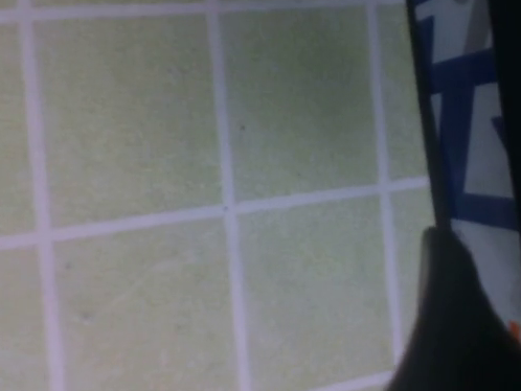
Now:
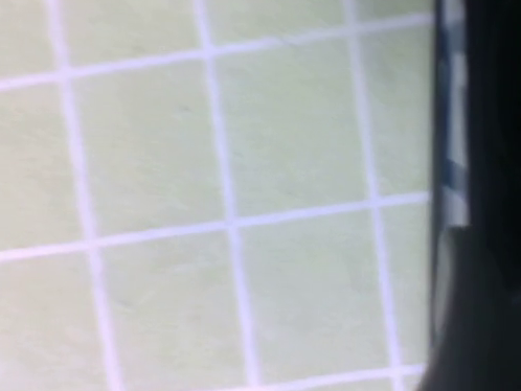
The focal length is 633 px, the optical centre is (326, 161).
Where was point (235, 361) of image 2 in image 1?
[222, 379]
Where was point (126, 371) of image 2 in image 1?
out of view
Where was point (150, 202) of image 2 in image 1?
[129, 182]
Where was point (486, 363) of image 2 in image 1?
on the gripper
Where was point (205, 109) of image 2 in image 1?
[205, 73]
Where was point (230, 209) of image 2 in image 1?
[230, 192]
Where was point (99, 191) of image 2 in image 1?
[61, 168]
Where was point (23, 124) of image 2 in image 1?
out of view
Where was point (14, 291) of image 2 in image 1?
out of view
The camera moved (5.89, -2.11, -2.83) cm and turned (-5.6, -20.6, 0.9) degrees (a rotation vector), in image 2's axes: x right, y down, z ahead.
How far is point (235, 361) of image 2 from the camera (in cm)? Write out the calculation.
In image 1: (222, 379)
Lens distortion: small
Corrected for the turn = (222, 379) rotated by (5.6, 20.6, -0.9) degrees = (455, 312)
Shift in x = 455 − 235 = 220 px
Pixels from centre = 455 − 326 = 129 px
Depth = (focal length × move right − pixels from centre × move ahead) / shift = (633 × 5.89 − 129 × (-2.83)) / 220 = (3728.37 − (-365.07)) / 220 = 4093.44 / 220 = 18.6 cm
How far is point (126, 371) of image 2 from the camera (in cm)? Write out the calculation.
In image 1: out of view, so can't triangulate
Depth ≈ 18.6 cm
